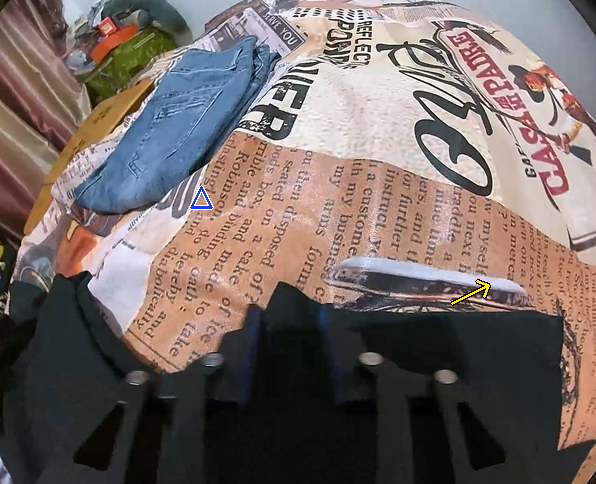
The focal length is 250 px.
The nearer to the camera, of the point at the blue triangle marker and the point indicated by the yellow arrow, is the point indicated by the yellow arrow.
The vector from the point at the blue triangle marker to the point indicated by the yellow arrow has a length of 7 inches.
